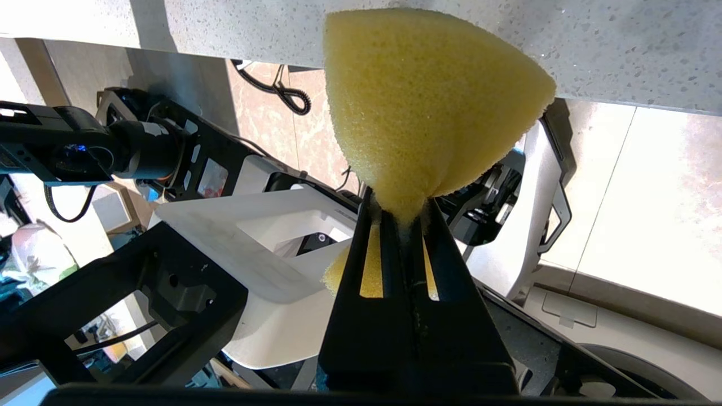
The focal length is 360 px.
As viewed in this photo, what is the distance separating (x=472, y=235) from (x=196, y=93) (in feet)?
5.30

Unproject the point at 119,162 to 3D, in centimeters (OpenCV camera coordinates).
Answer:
(-32.5, -5.5, 48.4)

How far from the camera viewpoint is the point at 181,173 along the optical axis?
22.35 inches

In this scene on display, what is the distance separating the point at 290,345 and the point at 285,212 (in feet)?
0.49

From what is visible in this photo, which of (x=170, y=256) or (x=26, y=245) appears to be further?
(x=26, y=245)

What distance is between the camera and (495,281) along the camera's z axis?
3.546ft

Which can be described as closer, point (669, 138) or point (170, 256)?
point (170, 256)

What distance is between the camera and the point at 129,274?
0.810ft

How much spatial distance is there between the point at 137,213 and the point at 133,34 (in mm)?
2959

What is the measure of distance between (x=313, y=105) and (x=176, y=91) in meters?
1.00

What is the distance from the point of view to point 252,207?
35.1 centimetres

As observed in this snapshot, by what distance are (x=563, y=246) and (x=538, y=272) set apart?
134 millimetres

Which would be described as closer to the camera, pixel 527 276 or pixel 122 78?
pixel 527 276

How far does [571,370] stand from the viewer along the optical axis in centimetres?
36.6

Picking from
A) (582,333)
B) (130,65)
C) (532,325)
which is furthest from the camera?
(130,65)

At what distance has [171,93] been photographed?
205.1 cm

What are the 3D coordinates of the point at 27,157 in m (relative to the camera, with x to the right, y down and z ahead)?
(-0.369, -0.052, 0.398)

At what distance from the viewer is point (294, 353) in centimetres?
27.6

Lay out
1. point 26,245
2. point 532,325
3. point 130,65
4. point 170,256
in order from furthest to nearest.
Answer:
point 130,65 → point 26,245 → point 532,325 → point 170,256

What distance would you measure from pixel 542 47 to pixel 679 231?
105.3 centimetres

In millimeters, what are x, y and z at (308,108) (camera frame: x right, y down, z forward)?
(-227, -405, 1544)

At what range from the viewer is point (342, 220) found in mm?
432

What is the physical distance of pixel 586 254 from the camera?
1.14 metres
